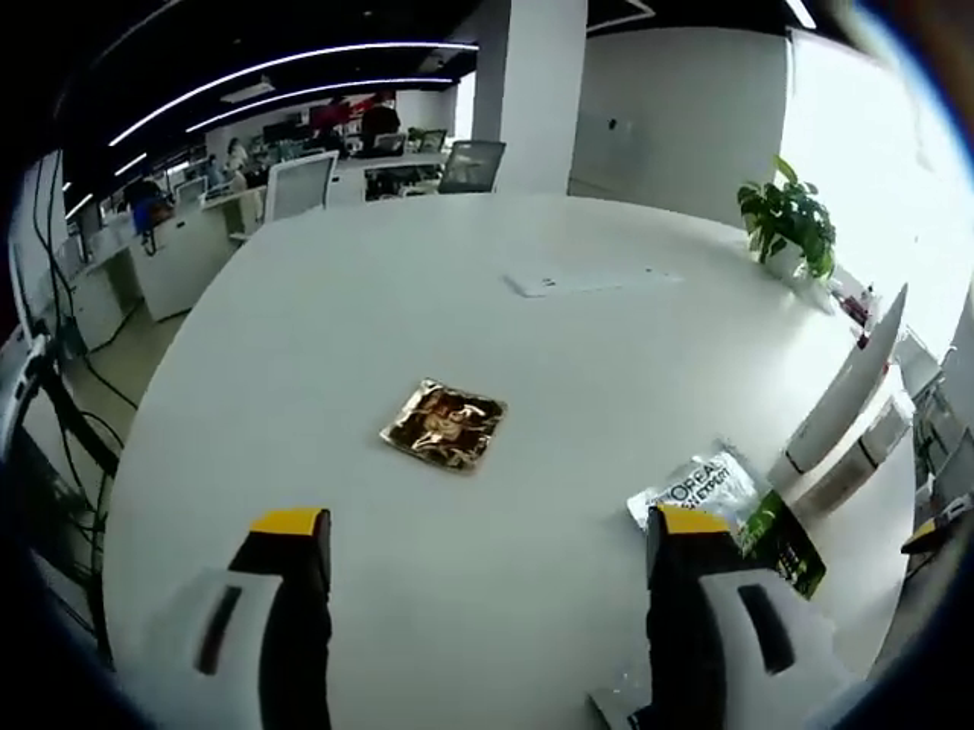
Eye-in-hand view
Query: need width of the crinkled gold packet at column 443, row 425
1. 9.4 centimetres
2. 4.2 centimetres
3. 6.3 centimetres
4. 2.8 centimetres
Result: 3
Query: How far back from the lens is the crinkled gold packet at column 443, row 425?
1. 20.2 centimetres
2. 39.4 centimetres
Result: 1
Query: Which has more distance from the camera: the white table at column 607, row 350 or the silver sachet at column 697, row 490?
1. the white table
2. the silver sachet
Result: 1
